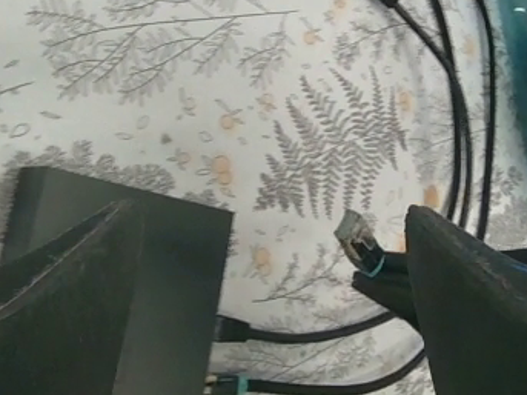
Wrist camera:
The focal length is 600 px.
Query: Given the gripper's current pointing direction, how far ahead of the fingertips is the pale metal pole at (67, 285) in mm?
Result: Can't see any pale metal pole.
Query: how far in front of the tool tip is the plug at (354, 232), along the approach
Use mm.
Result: 41 mm.
